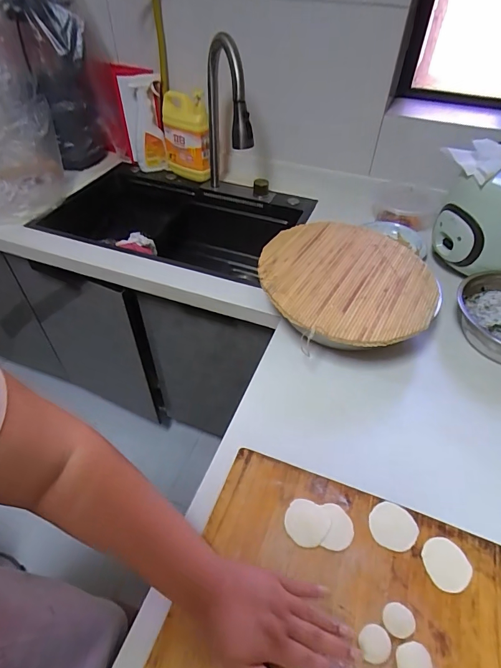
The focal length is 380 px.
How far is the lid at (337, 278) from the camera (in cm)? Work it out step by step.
Edges: (258, 268), (437, 304)
Real span ≈ 34.6 cm
Apparent span = sqrt((437 - 258)^2 + (304 - 268)^2) = 183 px
Depth = focal length * real span / apparent span = 380 * 34.6 / 183 = 71.8 cm
